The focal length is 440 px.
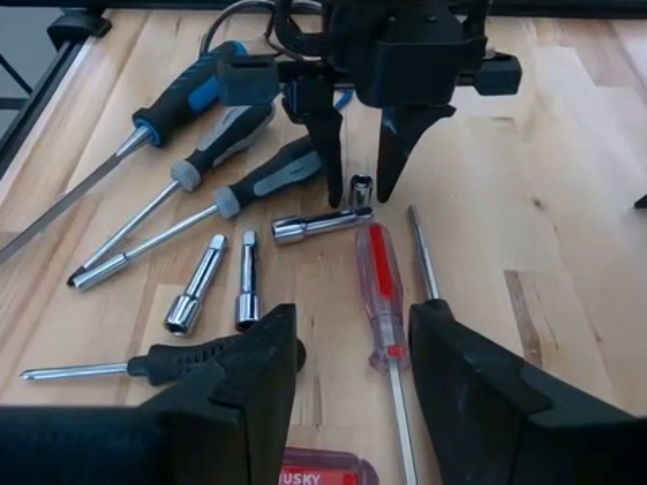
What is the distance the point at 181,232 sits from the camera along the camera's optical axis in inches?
11.46

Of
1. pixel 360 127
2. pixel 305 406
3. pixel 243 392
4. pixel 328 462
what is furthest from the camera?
pixel 360 127

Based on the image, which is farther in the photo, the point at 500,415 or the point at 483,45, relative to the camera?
the point at 483,45

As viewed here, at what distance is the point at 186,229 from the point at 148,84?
0.180m

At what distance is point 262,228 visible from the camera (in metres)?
0.299

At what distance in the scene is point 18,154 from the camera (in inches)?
13.26

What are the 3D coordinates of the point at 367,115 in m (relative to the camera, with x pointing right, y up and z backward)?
(0.037, 0.108, -0.372)

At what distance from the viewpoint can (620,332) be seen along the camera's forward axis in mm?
261

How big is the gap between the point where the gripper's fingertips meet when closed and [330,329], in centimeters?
15.1

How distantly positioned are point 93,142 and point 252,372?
0.343 metres

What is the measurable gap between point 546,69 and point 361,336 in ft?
1.090

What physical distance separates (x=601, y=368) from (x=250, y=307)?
202 millimetres

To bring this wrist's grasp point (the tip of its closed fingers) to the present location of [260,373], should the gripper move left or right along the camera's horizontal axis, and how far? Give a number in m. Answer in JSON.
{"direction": "left", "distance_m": 0.018}

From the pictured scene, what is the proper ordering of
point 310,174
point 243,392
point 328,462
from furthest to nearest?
1. point 310,174
2. point 328,462
3. point 243,392

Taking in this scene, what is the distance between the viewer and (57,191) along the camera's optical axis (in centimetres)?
31.4

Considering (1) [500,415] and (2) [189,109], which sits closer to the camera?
(1) [500,415]

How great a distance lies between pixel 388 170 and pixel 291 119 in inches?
3.02

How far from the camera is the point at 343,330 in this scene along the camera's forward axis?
25.7 cm

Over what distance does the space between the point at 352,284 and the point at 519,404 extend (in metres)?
0.215

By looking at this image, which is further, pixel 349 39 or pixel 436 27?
pixel 349 39

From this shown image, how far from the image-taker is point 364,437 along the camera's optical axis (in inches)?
8.77

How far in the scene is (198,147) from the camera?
1.034 ft

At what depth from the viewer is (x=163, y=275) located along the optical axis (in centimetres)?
27.6

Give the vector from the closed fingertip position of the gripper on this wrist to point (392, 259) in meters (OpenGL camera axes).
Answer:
(0.034, 0.009, -0.156)

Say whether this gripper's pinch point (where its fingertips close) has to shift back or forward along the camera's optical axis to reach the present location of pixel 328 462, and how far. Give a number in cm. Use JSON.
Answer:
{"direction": "forward", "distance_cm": 8.6}

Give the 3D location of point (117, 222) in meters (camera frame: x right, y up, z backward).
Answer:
(-0.143, 0.014, -0.299)

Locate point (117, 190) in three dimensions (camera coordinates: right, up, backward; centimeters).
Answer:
(-15.2, 3.8, -31.6)
